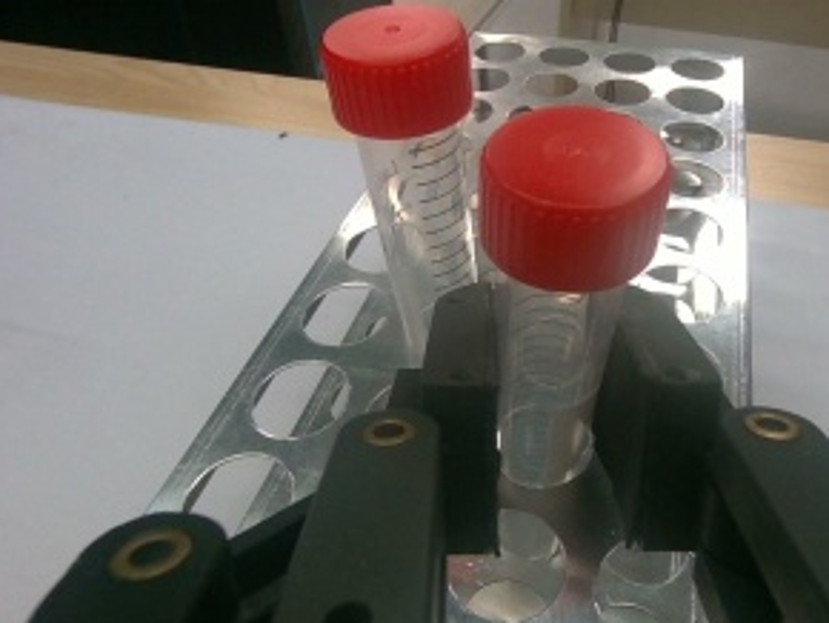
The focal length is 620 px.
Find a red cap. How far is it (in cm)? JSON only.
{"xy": [395, 50], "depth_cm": 8.3}
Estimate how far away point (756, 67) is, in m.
2.02
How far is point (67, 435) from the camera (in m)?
0.20
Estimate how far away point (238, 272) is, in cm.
25.7
